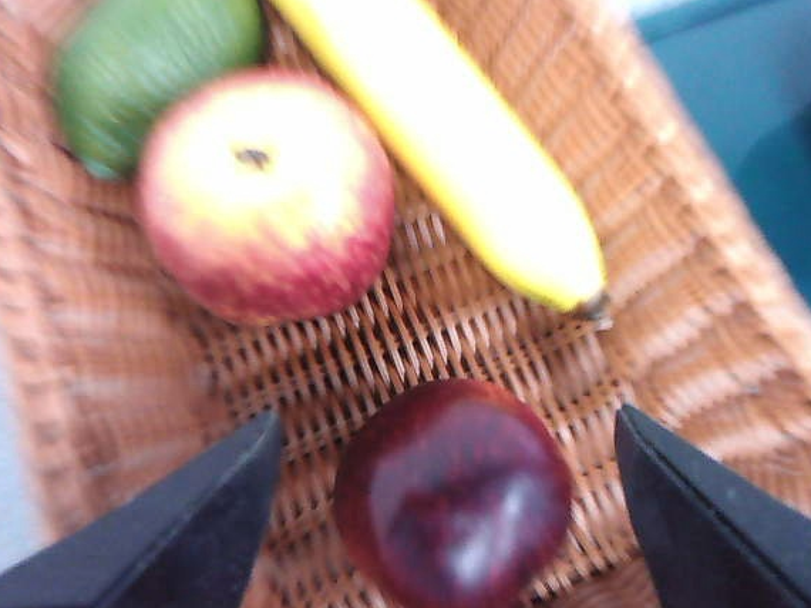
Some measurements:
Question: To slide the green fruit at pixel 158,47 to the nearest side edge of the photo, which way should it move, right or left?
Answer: left

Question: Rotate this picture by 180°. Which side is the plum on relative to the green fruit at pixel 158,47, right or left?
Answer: left

